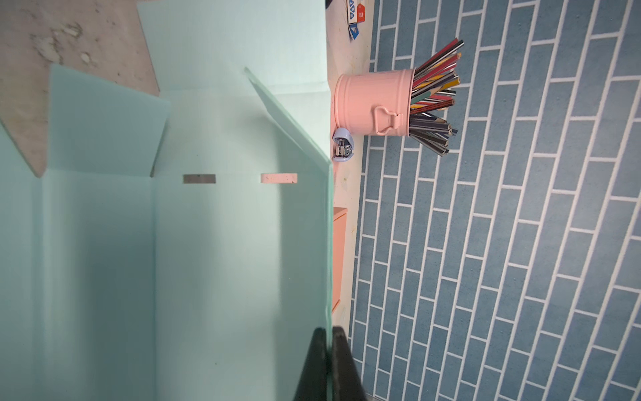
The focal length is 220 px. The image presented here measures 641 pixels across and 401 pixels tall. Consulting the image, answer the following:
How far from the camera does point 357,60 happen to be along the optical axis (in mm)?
445

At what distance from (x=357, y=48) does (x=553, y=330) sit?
0.69 metres

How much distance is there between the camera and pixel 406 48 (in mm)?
513

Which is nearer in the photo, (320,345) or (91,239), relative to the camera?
(320,345)

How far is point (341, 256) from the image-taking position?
0.37 metres

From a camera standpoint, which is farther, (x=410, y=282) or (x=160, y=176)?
(x=410, y=282)

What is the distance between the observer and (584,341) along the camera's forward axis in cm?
47.6

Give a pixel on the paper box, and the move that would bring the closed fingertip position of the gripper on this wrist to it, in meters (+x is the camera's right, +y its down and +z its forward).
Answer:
(215, 244), offset (-0.060, -0.033, 0.030)

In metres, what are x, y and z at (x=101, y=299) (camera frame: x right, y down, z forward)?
(-0.110, 0.041, 0.110)

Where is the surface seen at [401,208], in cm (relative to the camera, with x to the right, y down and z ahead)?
(19.1, -0.4, 57.4)

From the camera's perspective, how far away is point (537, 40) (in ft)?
1.39

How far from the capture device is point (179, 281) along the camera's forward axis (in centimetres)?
12.9

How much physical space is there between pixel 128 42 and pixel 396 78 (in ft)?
1.02

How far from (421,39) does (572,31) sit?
0.828 feet

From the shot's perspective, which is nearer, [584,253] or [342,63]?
[342,63]

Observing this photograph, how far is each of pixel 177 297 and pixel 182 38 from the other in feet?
0.43

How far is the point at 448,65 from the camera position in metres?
0.29

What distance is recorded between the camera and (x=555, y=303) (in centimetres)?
48.4
